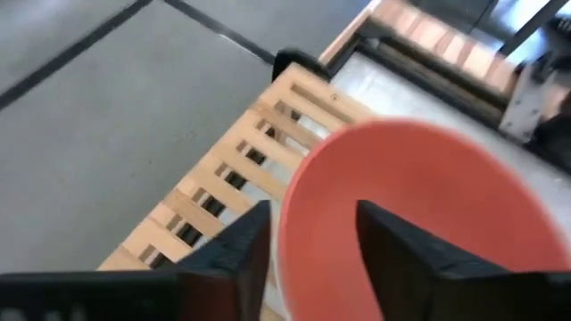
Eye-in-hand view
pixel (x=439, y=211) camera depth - 17.1cm
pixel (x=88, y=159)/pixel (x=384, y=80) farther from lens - pixel (x=88, y=159)
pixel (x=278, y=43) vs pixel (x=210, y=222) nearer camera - pixel (x=210, y=222)
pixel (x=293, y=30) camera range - 167.2cm
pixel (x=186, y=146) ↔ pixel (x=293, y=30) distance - 93.9cm
